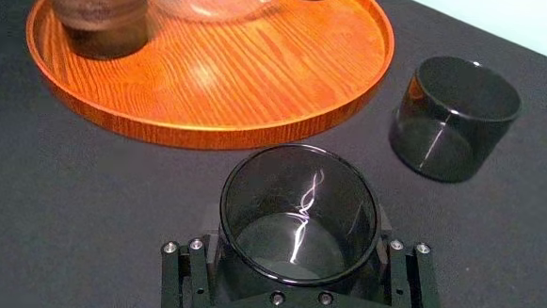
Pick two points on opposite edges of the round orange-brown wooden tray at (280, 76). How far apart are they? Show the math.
Real size: about 27.3 cm
Opposite edges: (45, 75), (391, 57)
Apparent size = sqrt((391 - 45)^2 + (75 - 57)^2) = 346 px
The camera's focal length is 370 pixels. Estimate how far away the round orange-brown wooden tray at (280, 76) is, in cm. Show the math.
Distance = focal length * real size / apparent size = 370 * 27.3 / 346 = 29.2 cm
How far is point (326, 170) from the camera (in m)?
0.185
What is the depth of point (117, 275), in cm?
18.1
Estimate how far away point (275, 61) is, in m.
0.326
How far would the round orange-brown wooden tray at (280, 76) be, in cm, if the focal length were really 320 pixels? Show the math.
Distance = focal length * real size / apparent size = 320 * 27.3 / 346 = 25.2 cm
